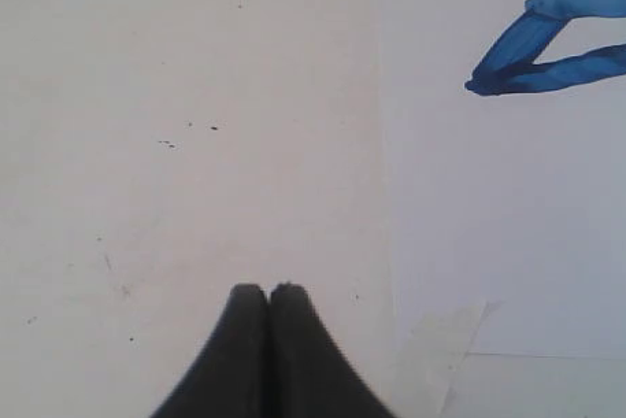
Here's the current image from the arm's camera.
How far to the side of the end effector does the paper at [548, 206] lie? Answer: Right 11.9 cm.
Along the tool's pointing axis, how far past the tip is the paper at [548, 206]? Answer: 15.7 cm.
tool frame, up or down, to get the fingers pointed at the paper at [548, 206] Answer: Down.
